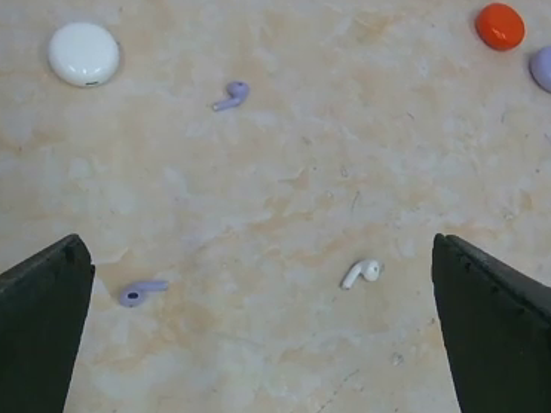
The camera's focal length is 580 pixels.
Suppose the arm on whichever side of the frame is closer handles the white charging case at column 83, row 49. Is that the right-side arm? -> no
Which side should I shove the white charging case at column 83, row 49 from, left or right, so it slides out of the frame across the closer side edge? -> right
